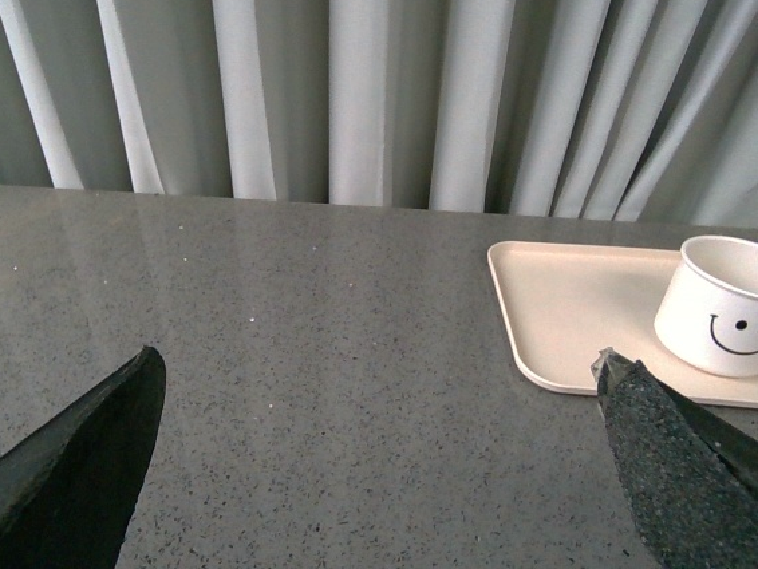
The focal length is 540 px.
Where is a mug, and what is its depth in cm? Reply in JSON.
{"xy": [713, 307], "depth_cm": 39.4}
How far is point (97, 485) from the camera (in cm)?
7.6
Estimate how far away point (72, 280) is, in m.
0.550
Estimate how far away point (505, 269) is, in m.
0.573
